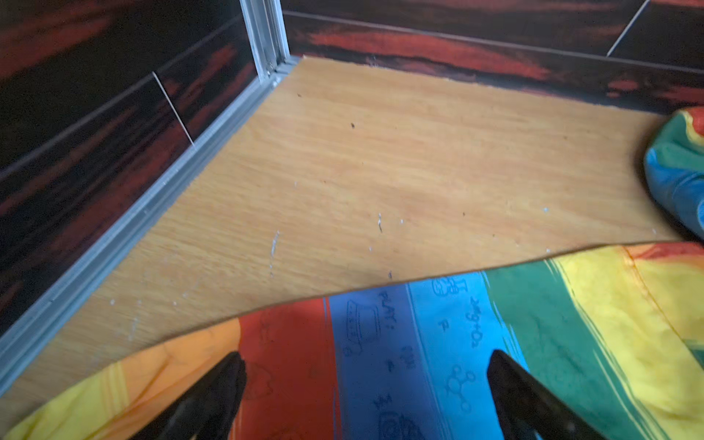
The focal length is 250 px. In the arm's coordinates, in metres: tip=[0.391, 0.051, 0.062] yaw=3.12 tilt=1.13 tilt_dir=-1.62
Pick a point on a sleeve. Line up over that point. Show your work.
Sleeve: at (380, 343)
Spot straight below the gripper: (350, 379)
Error right in the picture ≈ 0.018 m
Error up in the picture ≈ 0.018 m
Picture right, in the arm's axes = (cos(yaw), sin(yaw)) = (cos(3.12), sin(3.12)) = (-1.000, 0.022)
Picture up, in the arm's axes = (-sin(yaw), cos(yaw)) = (-0.022, -1.000)
Move = error right * picture right + error up * picture up = 0.018 * (-1.000, 0.022) + 0.018 * (-0.022, -1.000) = (-0.018, -0.018) m
New position = tip + move = (0.391, 0.051) + (-0.018, -0.018) = (0.373, 0.033) m
Length of the move = sqrt((-0.018)^2 + (-0.018)^2) = 0.025 m
Lined up already (within 0.02 m)? 0.025 >= 0.02, so no
